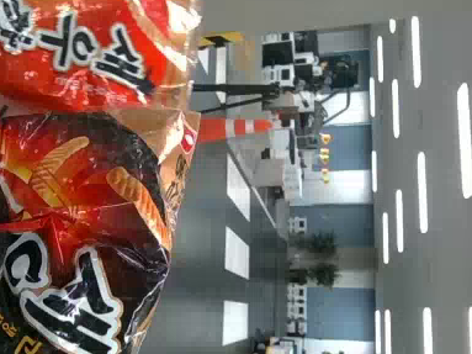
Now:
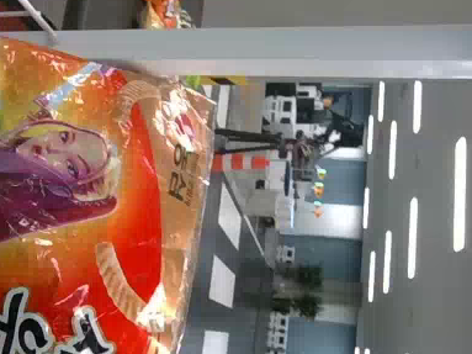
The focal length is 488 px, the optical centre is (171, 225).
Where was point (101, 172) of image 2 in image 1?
out of view
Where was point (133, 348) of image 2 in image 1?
[154, 61]
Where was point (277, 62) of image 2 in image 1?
out of view
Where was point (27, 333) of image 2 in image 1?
[79, 43]
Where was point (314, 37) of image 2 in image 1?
out of view
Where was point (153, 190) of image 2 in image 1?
out of view
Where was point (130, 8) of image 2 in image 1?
out of view
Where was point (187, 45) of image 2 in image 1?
out of view
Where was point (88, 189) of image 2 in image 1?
out of view
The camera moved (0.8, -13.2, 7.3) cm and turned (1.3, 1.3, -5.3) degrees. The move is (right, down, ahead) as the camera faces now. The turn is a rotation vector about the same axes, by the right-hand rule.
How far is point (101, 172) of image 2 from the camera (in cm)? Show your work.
Match in image 1: out of view, so can't triangulate
Depth ≈ 18.8 cm
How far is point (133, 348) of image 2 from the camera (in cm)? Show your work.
Match in image 1: (154, 61)
Lens distortion: small
With the camera's turn undone = (154, 61) rotated by (-1.3, -1.3, 5.3) degrees = (158, 72)
Disparity in y = 72 - 348 = -276 px
Pixels from centre = 72 - 225 = -153 px
Depth = (focal length · move down - pixels from centre · move ahead) / disparity = (488 · (-13.2) - (-153) · 7.3) / (-276) = (-6441.6 - (-1116.9)) / (-276) = -5324.7 / (-276) = 19.3 cm
